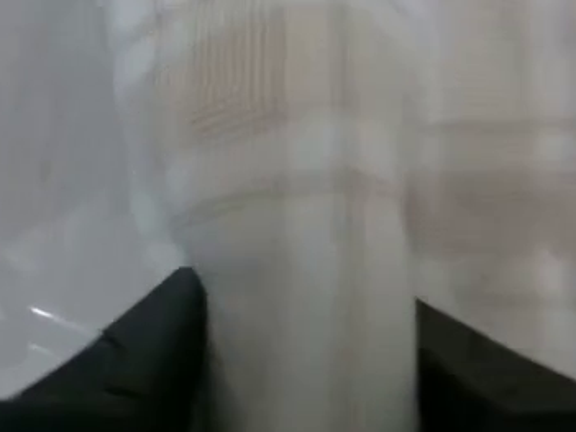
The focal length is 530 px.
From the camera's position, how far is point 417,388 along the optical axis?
0.244 feet

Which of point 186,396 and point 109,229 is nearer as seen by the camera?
point 186,396

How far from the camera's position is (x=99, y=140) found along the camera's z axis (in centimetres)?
17.2

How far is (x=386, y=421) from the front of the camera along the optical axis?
8.3 cm

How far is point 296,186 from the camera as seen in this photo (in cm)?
9.0

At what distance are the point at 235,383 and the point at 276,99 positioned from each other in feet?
0.161

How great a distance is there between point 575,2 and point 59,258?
16.5 centimetres

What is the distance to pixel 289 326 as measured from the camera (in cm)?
8.4

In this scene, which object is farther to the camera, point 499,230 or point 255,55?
point 499,230

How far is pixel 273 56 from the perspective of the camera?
0.315 ft

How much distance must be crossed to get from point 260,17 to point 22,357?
0.155 metres

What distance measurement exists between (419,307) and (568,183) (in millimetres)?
59

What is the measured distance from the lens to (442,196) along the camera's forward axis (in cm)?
13.2

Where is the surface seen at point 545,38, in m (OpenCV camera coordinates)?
(0.058, -0.041, 0.128)

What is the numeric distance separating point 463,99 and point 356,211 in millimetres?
59

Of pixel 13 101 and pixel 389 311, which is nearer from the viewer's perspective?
pixel 389 311

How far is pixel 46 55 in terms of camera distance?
0.591ft

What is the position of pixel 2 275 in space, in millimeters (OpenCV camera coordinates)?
(-108, 22, 188)

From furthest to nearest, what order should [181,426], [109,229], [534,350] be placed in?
[109,229]
[534,350]
[181,426]

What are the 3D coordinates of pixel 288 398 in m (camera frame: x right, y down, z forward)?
(0.000, 0.028, 0.083)

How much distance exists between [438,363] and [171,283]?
0.047 meters

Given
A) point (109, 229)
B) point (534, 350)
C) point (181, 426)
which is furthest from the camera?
point (109, 229)

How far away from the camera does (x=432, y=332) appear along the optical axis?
80mm
